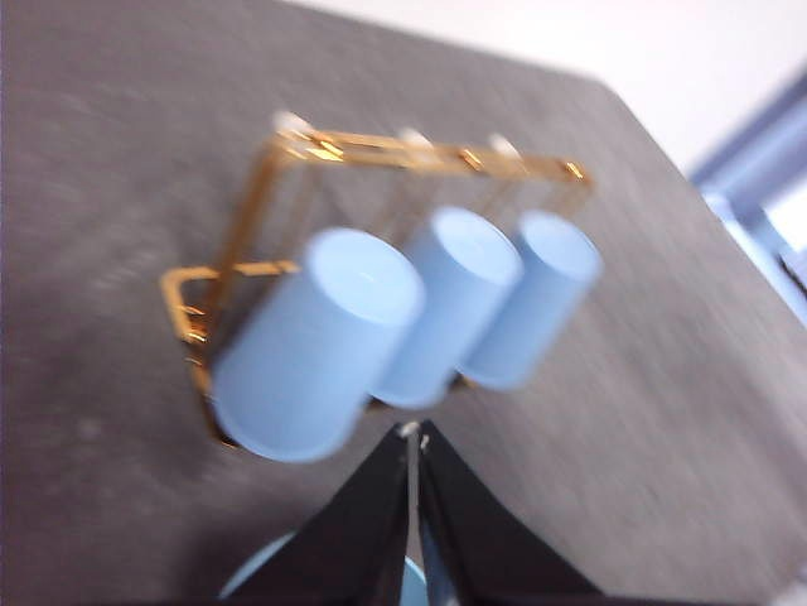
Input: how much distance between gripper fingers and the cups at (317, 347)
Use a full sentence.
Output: The distance separating the cups at (317, 347) from the fingertips is 139 millimeters.
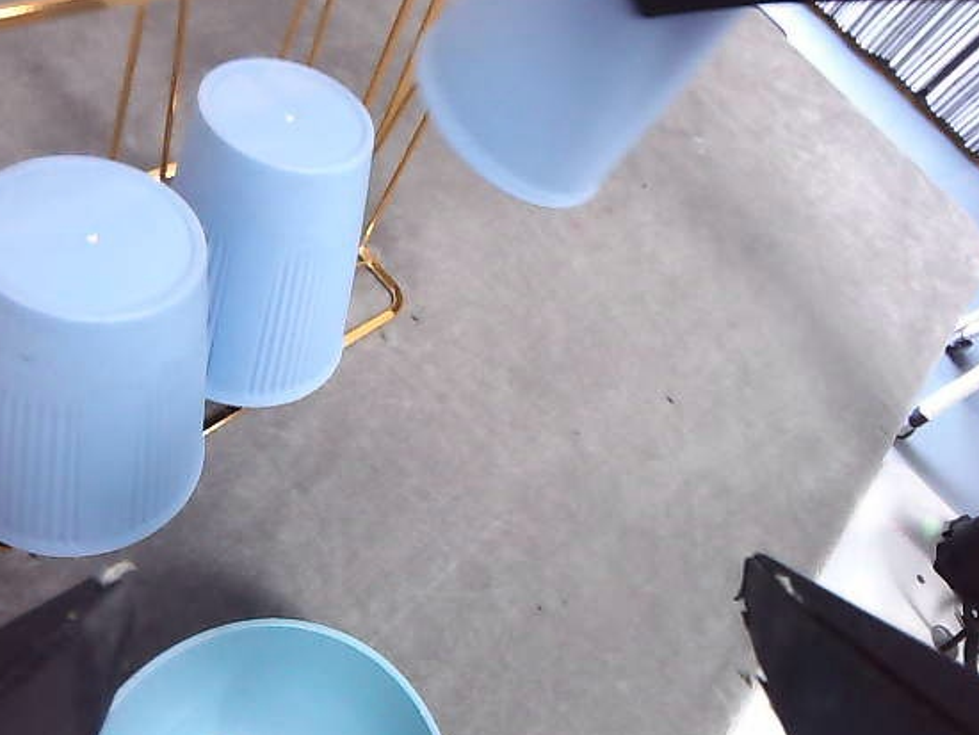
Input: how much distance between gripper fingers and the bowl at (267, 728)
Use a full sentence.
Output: The distance separating the bowl at (267, 728) from the fingertips is 198 millimeters.
